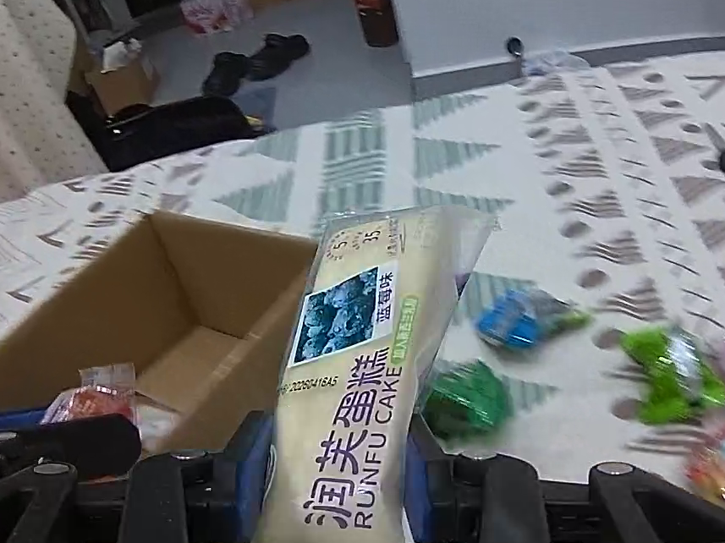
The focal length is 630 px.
Imagine someone sliding the blue packet at (518, 318) over to the long pale cake bar at (361, 386). Right or left, in the image?
left
In the camera view, which way is the long pale cake bar at (361, 386) from the bright green packet at (670, 377): left or right?
left
Horizontal direction for moving the bright green packet at (670, 377) to the dark green packet at (467, 398)? (left/right)
left
I'm curious, is the blue packet at (518, 318) narrower than 1 inch? Reply YES or NO.
NO
